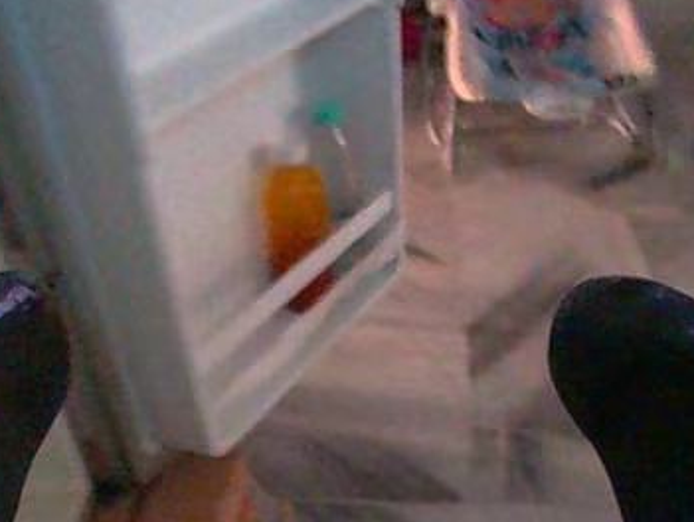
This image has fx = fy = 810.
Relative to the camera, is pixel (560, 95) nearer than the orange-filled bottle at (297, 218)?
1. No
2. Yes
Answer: 1
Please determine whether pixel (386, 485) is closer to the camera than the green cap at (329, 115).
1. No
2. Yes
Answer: 1
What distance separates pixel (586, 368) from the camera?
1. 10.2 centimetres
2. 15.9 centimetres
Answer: 1
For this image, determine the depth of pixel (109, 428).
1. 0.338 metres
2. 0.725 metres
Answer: 2
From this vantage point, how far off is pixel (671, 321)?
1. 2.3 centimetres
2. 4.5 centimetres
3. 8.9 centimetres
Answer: 3
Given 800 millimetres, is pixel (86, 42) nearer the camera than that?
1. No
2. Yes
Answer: 2
